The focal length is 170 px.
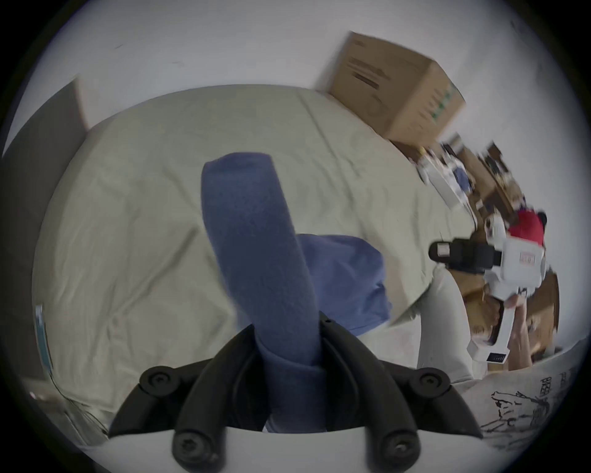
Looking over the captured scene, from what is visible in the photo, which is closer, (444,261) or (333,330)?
(333,330)

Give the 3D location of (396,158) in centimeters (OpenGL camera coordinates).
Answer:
(43.2, 34.2, -62.6)

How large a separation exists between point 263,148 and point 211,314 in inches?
15.78

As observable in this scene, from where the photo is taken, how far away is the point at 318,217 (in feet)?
1.150

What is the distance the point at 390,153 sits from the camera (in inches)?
24.74

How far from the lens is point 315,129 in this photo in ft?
1.775

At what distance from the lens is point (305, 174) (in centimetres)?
40.5

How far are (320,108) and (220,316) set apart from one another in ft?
2.922

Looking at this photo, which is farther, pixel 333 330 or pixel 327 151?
pixel 327 151

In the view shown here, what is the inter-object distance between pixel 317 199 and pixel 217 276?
255 mm

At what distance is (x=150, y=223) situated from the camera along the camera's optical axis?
0.837ft

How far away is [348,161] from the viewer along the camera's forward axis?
0.485 m

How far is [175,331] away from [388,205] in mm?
545

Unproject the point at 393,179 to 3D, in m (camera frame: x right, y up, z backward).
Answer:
(0.332, 0.195, -0.517)

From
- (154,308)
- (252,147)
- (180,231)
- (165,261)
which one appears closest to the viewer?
(154,308)

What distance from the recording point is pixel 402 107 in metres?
0.533

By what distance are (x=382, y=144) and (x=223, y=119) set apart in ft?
2.183

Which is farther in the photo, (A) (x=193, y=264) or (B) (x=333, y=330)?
(A) (x=193, y=264)

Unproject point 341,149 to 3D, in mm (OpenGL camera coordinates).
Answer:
(147, 284, -511)

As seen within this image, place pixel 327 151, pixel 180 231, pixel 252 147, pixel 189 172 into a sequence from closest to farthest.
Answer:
pixel 180 231 → pixel 189 172 → pixel 252 147 → pixel 327 151

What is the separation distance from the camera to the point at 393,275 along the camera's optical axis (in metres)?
0.329

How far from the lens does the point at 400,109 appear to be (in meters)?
0.550

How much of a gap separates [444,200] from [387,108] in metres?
0.501
